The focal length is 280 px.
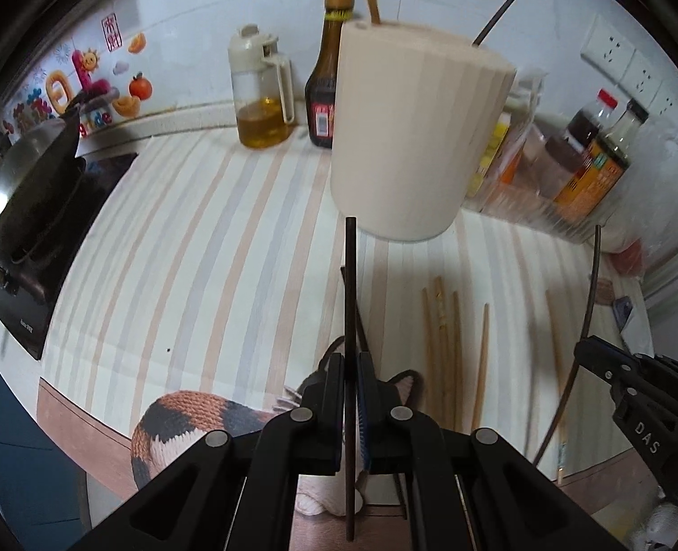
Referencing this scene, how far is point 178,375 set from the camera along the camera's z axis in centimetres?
20.9

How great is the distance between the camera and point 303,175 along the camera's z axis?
1.063ft

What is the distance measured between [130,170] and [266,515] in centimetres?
51.1

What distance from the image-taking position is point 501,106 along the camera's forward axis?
0.158m

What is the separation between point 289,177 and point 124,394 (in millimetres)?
312

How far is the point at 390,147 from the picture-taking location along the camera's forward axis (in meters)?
0.188

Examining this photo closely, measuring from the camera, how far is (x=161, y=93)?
32.6 centimetres

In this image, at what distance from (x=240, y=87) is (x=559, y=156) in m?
0.397

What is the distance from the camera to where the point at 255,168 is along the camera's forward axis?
1.086 feet

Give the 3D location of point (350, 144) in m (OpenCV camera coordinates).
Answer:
(0.009, -0.110, 0.211)

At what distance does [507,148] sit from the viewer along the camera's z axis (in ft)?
0.760

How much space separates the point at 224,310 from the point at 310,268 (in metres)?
0.092

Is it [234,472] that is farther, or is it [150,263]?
[150,263]

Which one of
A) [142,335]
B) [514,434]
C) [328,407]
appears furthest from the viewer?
[142,335]

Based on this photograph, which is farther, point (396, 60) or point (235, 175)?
point (235, 175)

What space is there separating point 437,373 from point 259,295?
17.6cm

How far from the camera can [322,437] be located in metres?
0.068

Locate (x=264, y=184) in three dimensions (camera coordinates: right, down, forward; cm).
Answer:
(-9.2, -11.2, 31.6)

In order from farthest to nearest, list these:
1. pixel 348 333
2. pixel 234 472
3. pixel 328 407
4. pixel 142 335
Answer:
pixel 142 335 > pixel 348 333 > pixel 328 407 > pixel 234 472

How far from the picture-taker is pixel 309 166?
332mm

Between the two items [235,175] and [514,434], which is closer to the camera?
[514,434]

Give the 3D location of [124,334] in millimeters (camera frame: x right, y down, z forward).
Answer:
(-230, 59, 222)

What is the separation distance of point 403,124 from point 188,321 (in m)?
0.250
